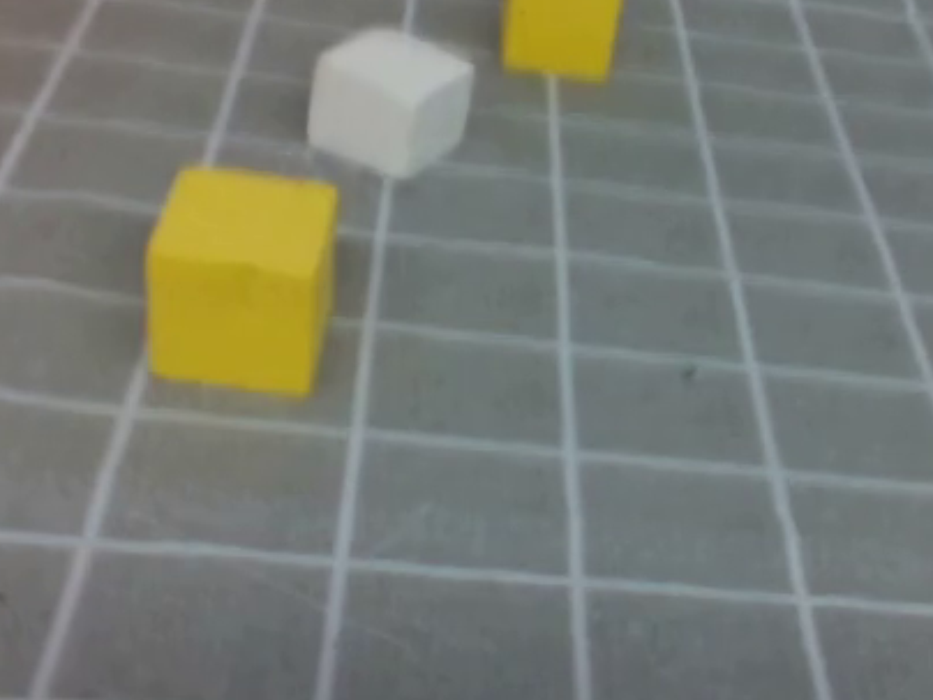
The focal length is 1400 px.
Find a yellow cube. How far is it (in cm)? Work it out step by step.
Location: (243, 239)
Endpoints: (224, 383), (252, 175)
Apparent size = sqrt((252 - 224)^2 + (383 - 175)^2) = 210 px
True size: about 4.9 cm
Depth = focal length * true size / apparent size = 1400 * 4.9 / 210 = 32.7 cm
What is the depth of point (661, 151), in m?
0.444
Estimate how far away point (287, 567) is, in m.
0.284
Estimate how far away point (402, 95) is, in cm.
38.7
